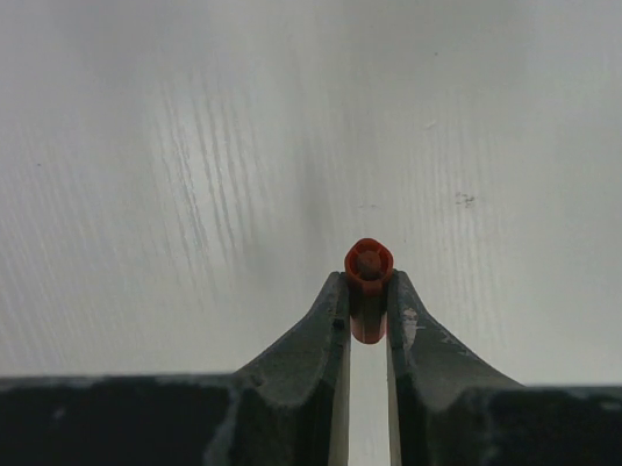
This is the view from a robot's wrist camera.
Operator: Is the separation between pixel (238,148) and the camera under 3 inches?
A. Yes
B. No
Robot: B.
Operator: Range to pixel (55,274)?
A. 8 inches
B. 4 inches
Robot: A.
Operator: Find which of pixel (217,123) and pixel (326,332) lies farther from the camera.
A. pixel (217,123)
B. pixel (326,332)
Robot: A.
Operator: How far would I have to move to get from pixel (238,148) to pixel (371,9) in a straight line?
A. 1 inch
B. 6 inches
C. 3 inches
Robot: C.
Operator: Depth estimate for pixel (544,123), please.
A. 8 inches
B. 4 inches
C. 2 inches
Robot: A.
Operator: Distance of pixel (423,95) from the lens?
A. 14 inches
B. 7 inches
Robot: B.
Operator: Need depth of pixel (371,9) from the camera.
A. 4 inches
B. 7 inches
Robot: B.
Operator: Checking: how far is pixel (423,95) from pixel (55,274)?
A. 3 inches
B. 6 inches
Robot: B.
